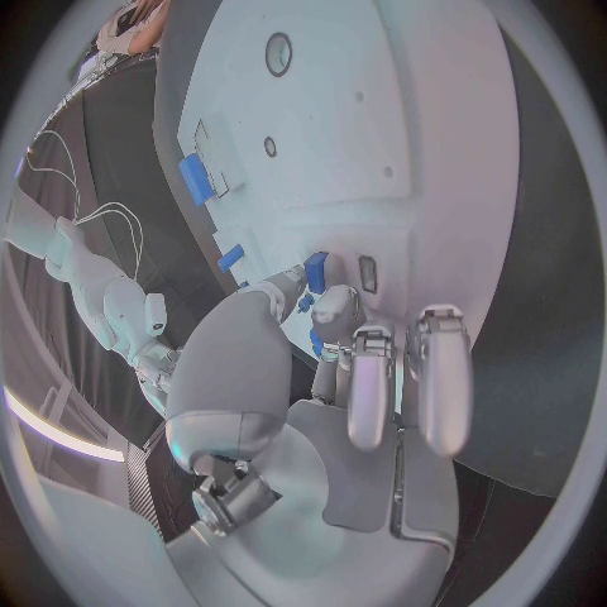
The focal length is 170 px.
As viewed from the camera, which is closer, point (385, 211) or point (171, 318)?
point (385, 211)

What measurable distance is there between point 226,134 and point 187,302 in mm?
1129

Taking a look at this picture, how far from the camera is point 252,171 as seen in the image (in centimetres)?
13.4

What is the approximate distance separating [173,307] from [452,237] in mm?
1269

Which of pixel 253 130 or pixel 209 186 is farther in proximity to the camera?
pixel 209 186

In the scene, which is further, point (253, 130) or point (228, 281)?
point (228, 281)

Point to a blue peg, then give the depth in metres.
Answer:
[314,268], 0.119 metres

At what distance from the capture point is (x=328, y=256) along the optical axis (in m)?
0.122

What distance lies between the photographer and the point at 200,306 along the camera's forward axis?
3.510 feet

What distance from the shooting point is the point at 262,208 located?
158 millimetres

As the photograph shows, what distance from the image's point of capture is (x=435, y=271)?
0.079 m

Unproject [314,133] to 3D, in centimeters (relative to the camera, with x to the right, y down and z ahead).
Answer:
(0.4, -7.4, 7.6)

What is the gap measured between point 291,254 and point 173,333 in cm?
120.4

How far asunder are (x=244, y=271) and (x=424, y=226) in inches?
9.93

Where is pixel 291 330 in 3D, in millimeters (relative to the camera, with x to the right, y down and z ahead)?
(-28, 40, 323)

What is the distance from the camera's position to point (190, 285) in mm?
972

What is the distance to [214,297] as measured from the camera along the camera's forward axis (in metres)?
1.129

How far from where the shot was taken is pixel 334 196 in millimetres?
93
